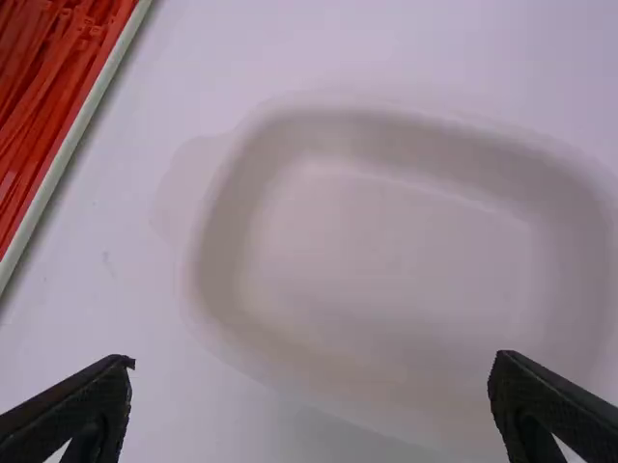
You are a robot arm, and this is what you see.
Is the dish located at (386, 261) located on the left relative to the gripper in this image?
(1) Yes
(2) No
2
how far is the dish located at (386, 261) in front of gripper along the direction its pointing
(1) 10.6cm
(2) 50.1cm
(3) 23.0cm
(4) 108.9cm
1
